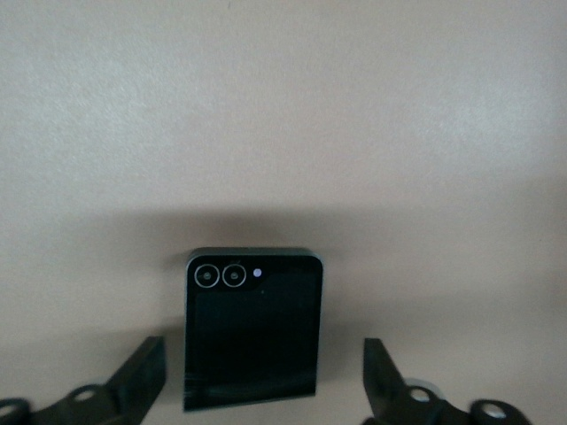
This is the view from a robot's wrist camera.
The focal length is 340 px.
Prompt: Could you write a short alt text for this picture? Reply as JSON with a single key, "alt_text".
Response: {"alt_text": "A black phone with two round camera lenses on a plain pale surface, with dark gripper fingers at the bottom left and right."}

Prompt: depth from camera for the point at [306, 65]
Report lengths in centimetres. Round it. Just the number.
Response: 18

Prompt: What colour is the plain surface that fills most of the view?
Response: Pale greyish beige

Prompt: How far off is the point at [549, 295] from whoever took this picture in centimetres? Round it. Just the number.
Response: 24

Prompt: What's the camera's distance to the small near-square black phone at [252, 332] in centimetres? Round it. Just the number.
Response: 17

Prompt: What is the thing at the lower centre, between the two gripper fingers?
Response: A phone, with two camera lenses

